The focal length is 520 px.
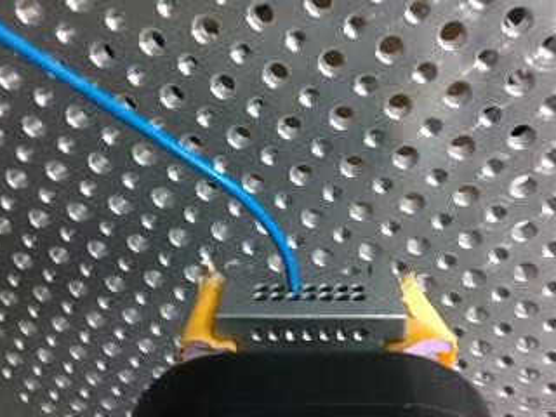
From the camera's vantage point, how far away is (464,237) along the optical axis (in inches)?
8.26

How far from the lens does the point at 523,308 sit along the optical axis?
0.222 meters

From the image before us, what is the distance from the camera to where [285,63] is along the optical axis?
18.4 cm

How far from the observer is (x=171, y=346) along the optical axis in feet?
0.867

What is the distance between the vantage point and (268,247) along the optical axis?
8.83 inches

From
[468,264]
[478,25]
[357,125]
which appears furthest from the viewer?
[468,264]

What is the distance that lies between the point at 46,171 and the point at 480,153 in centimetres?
17.3

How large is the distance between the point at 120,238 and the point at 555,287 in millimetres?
188

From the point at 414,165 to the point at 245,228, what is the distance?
0.243 ft

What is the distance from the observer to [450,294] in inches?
8.88

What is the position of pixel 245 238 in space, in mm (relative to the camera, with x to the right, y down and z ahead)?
(-14, 13, 224)

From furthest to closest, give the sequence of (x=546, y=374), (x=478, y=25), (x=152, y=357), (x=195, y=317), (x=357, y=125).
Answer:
(x=152, y=357) > (x=546, y=374) > (x=357, y=125) > (x=478, y=25) > (x=195, y=317)

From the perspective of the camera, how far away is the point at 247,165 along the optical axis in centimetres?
20.7

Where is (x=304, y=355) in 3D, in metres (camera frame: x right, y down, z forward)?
(0.005, 0.025, 0.087)

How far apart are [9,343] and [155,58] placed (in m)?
0.182

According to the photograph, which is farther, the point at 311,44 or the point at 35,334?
the point at 35,334

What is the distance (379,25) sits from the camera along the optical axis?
0.569ft

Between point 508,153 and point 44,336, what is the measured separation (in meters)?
0.237

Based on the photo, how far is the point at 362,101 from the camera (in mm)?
186

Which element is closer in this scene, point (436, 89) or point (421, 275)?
point (436, 89)

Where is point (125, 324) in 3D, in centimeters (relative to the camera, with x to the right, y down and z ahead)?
(-7.5, 5.7, 26.1)

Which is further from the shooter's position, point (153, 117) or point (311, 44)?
point (153, 117)

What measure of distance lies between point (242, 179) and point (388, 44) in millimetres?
75
